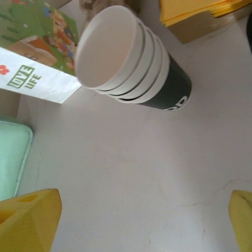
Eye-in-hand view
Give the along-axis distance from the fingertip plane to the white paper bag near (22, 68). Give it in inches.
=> 12.9 inches
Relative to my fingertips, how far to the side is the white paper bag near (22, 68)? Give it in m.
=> 0.234 meters left
